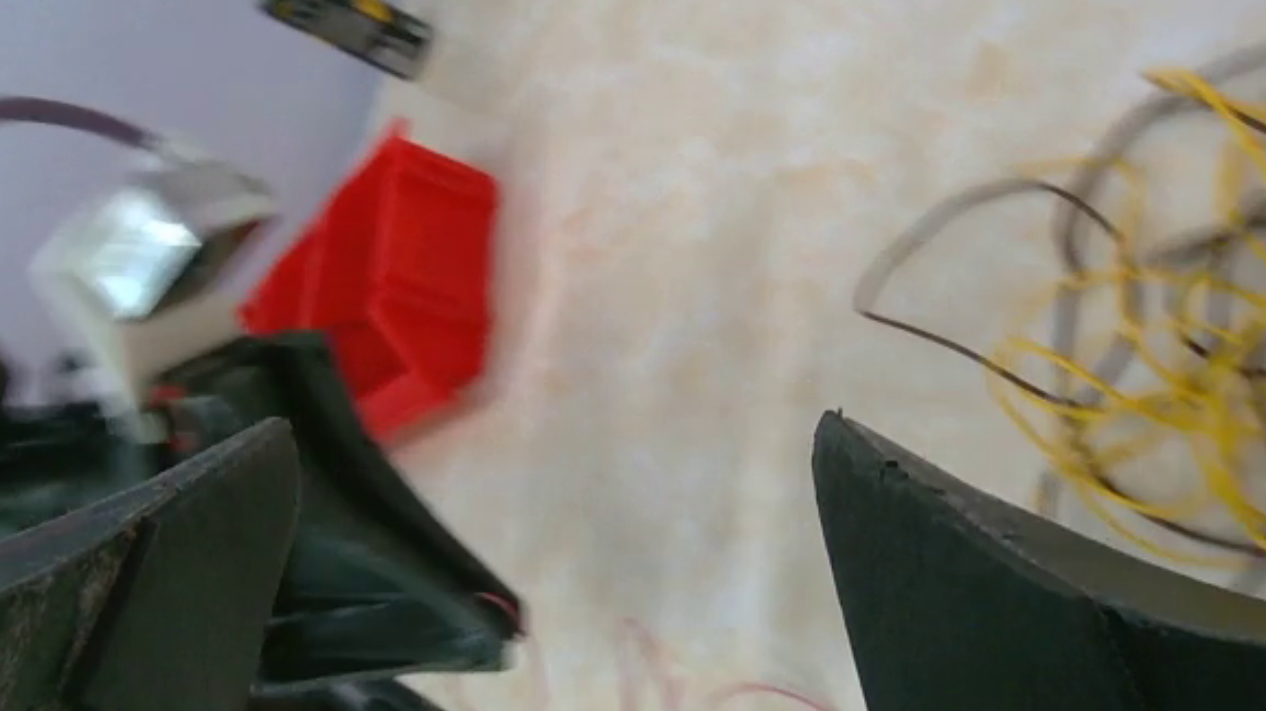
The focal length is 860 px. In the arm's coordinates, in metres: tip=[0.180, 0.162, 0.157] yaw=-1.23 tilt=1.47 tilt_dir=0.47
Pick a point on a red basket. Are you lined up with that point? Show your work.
Red basket: pixel (387, 273)
Going straight down, the gripper lands at: (1028, 570)
Offset right in the picture ≈ -0.275 m
Offset up in the picture ≈ 0.211 m
Picture right, in the arm's axes = (cos(yaw), sin(yaw)) = (cos(-1.23), sin(-1.23)) = (0.334, -0.942)
Picture up, in the arm's axes = (-sin(yaw), cos(yaw)) = (0.942, 0.334)
Move = offset right × picture right + offset up × picture up = -0.275 × (0.334, -0.942) + 0.211 × (0.942, 0.334) = (0.107, 0.330) m
Goal = tip + move = (0.180, 0.162) + (0.107, 0.330) = (0.287, 0.492) m
Length of the move = √(0.107² + 0.330²) = 0.347 m
Lined up (within 0.02 m)? 0.347 ≥ 0.02, so no
